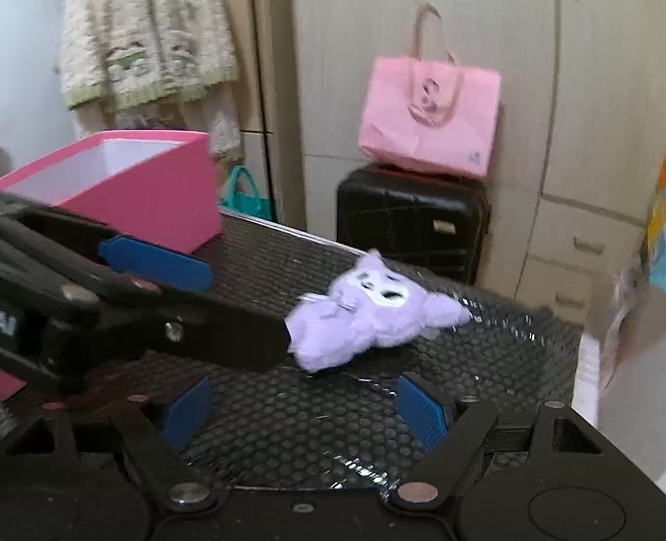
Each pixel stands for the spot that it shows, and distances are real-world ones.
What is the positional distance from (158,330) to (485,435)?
83mm

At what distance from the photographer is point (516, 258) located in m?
1.052

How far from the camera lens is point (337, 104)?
3.384 ft

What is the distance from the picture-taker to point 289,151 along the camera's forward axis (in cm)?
118.6

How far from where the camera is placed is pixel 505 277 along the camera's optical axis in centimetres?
109.8

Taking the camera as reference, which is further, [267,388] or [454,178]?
[454,178]

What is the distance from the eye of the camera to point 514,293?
111.2cm

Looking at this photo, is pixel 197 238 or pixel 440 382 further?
pixel 197 238

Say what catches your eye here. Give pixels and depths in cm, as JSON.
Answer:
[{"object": "hanging cardigan", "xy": [147, 32], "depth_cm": 86.7}]

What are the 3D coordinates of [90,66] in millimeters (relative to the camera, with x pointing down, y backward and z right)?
(-560, -779, -627)

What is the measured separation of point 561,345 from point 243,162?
1.341 metres

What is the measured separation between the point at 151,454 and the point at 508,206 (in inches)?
42.64

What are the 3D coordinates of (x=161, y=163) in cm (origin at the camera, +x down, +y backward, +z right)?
(-9.5, -30.4, -14.6)

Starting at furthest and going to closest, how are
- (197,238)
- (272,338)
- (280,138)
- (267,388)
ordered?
(280,138) → (197,238) → (267,388) → (272,338)

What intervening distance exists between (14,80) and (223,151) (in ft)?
3.150

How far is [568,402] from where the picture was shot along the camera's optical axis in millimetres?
223

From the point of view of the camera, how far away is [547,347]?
263 mm

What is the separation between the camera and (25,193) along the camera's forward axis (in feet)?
1.124
